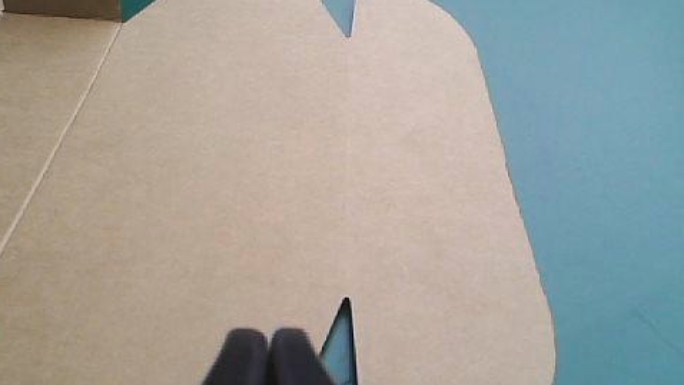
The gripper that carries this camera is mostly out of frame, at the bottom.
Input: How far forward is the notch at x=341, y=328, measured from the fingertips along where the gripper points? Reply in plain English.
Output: Measured along the approach axis, the fingertips are short of the notch at x=341, y=328 by 19 cm.
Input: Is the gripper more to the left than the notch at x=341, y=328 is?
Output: Yes
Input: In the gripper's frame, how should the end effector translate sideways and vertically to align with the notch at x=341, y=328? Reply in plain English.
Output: To center the notch at x=341, y=328 on the tool axis, the gripper moves 4 cm to the right and 11 cm down.
